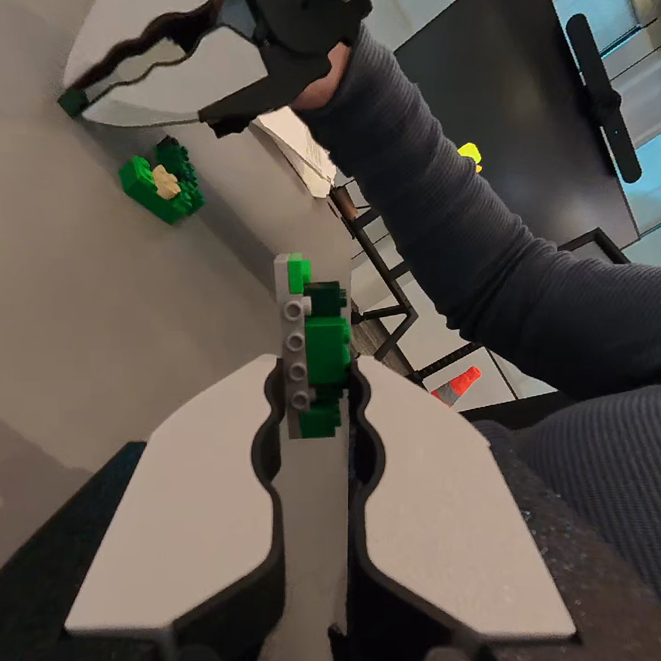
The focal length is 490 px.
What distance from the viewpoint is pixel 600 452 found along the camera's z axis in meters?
0.24

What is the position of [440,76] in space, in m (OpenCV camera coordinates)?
(0.588, -1.321, 2.851)

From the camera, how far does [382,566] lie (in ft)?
0.22

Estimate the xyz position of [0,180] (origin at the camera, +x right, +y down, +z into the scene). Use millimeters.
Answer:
(-116, -51, 177)

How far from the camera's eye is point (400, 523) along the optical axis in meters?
0.07

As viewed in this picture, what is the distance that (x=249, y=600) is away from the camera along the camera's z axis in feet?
0.21

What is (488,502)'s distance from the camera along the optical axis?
0.08 meters

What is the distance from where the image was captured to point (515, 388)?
4.01m

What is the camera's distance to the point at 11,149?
0.634ft

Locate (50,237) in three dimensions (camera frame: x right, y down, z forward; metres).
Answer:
(-0.103, -0.032, 0.182)

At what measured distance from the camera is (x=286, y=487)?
0.732 feet

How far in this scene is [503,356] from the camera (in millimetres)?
451

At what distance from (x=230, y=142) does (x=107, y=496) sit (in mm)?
498
